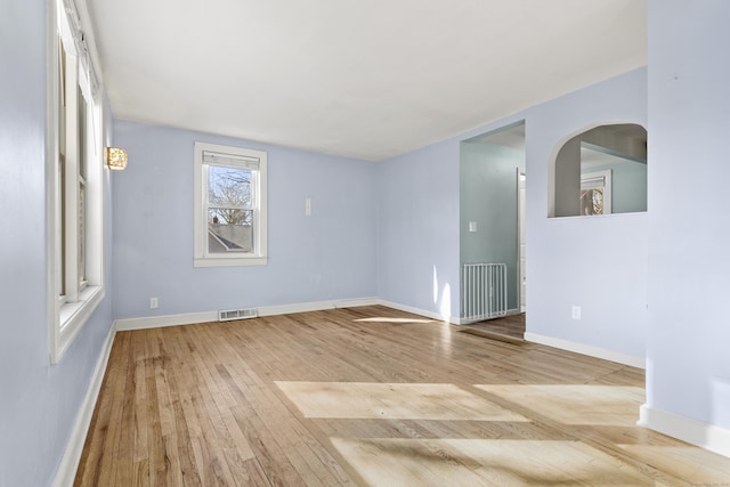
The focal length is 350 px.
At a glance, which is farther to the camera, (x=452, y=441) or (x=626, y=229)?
(x=626, y=229)

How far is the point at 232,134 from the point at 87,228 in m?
2.35

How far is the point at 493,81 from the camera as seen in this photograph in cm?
317

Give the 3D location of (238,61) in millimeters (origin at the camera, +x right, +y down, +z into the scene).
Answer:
(-999, -1446, 2797)

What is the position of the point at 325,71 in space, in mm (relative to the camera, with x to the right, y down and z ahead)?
(-330, -1446, 2963)

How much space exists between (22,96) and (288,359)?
267 centimetres

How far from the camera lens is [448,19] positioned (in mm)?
2297

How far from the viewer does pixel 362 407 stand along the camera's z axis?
229 cm

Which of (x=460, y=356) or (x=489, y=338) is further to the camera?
(x=489, y=338)

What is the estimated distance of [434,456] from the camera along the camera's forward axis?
5.77ft

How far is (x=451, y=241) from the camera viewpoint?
15.8ft

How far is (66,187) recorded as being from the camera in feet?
6.95

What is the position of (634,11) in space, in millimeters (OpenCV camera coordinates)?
(1718, -1475, 2248)

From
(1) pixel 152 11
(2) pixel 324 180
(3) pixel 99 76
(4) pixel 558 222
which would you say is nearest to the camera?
(1) pixel 152 11

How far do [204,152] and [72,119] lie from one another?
255 centimetres

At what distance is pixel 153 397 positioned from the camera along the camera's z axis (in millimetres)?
2420

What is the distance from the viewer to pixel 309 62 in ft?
9.22

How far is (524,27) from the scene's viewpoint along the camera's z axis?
2.39 meters

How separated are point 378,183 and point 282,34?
3896mm

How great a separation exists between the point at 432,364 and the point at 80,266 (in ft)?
9.38

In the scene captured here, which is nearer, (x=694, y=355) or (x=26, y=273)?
(x=26, y=273)

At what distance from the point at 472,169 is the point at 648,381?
331 centimetres

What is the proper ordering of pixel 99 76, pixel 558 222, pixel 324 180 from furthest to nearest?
1. pixel 324 180
2. pixel 558 222
3. pixel 99 76
